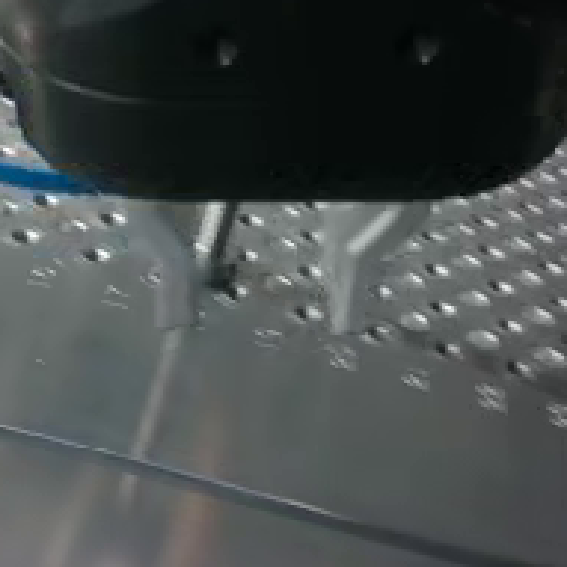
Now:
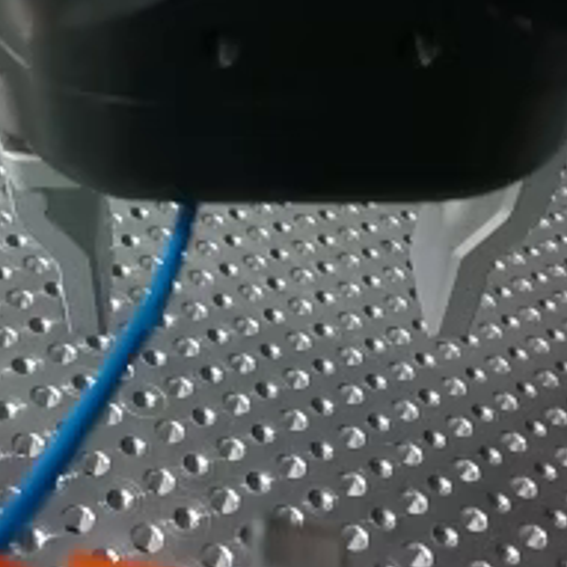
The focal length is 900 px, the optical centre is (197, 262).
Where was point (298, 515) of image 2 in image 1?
hidden
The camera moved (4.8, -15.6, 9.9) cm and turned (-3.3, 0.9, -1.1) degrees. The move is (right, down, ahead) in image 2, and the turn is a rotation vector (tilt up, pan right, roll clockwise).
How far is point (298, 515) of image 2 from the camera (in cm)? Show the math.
Match in image 1: hidden, so can't triangulate
Estimated depth ~ 27.2 cm
